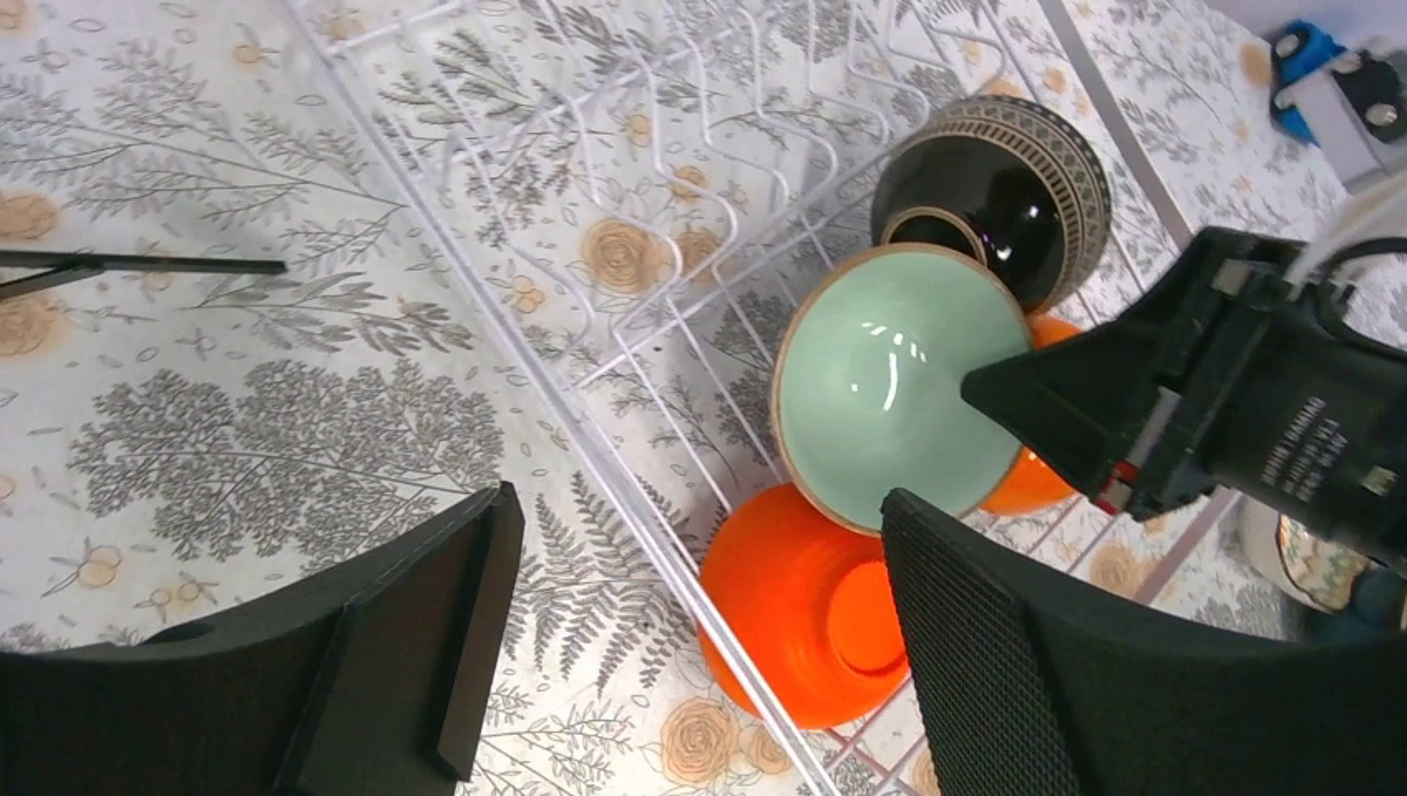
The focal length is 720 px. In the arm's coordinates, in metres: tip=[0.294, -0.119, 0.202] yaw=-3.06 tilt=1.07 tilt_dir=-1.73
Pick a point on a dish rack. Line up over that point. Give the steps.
Dish rack: pixel (778, 90)
Where the gripper would land: (537, 504)
Offset right in the image ≈ 0.125 m
Offset up in the image ≈ 0.233 m
Image right, in the arm's axes = (cos(yaw), sin(yaw)) = (cos(-3.06), sin(-3.06)) = (-0.997, -0.082)
Image up, in the arm's axes = (-sin(yaw), cos(yaw)) = (0.082, -0.997)
Move = offset right * image right + offset up * image up = 0.125 * (-0.997, -0.082) + 0.233 * (0.082, -0.997) = (-0.106, -0.243) m
New position = tip + move = (0.294, -0.119) + (-0.106, -0.243) = (0.188, -0.362) m
Length of the move = sqrt((-0.106)^2 + (-0.243)^2) = 0.265 m
Lined up before moving (within 0.02 m)? 0.265 >= 0.02, so no
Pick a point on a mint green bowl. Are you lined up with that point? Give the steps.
Mint green bowl: pixel (911, 319)
Where the gripper would land: (537, 504)
Offset right in the image ≈ 0.140 m
Offset up in the image ≈ 0.079 m
Image right, in the arm's axes = (cos(yaw), sin(yaw)) = (cos(-3.06), sin(-3.06)) = (-0.997, -0.082)
Image up, in the arm's axes = (-sin(yaw), cos(yaw)) = (0.082, -0.997)
Move = offset right * image right + offset up * image up = 0.140 * (-0.997, -0.082) + 0.079 * (0.082, -0.997) = (-0.133, -0.090) m
New position = tip + move = (0.294, -0.119) + (-0.133, -0.090) = (0.161, -0.209) m
Length of the move = sqrt((-0.133)^2 + (-0.090)^2) = 0.161 m
Lined up (within 0.02 m)? 0.161 >= 0.02, so no
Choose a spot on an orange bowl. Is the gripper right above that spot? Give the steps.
Orange bowl: pixel (793, 576)
Where the gripper would land: (537, 504)
Offset right in the image ≈ 0.093 m
Offset up in the image ≈ -0.029 m
Image right, in the arm's axes = (cos(yaw), sin(yaw)) = (cos(-3.06), sin(-3.06)) = (-0.997, -0.082)
Image up, in the arm's axes = (-sin(yaw), cos(yaw)) = (0.082, -0.997)
Move = offset right * image right + offset up * image up = 0.093 * (-0.997, -0.082) + (-0.029) * (0.082, -0.997) = (-0.095, 0.021) m
New position = tip + move = (0.294, -0.119) + (-0.095, 0.021) = (0.199, -0.098) m
Length of the move = sqrt((-0.095)^2 + 0.021^2) = 0.097 m
Lined up (within 0.02 m)? 0.097 >= 0.02, so no
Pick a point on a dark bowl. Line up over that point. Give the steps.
Dark bowl: pixel (994, 186)
Where the gripper would land: (537, 504)
Offset right in the image ≈ 0.169 m
Offset up in the image ≈ 0.135 m
Image right, in the arm's axes = (cos(yaw), sin(yaw)) = (cos(-3.06), sin(-3.06)) = (-0.997, -0.082)
Image up, in the arm's axes = (-sin(yaw), cos(yaw)) = (0.082, -0.997)
Move = offset right * image right + offset up * image up = 0.169 * (-0.997, -0.082) + 0.135 * (0.082, -0.997) = (-0.157, -0.148) m
New position = tip + move = (0.294, -0.119) + (-0.157, -0.148) = (0.137, -0.267) m
Length of the move = sqrt((-0.157)^2 + (-0.148)^2) = 0.216 m
Lined up before moving (within 0.02 m)? 0.216 >= 0.02, so no
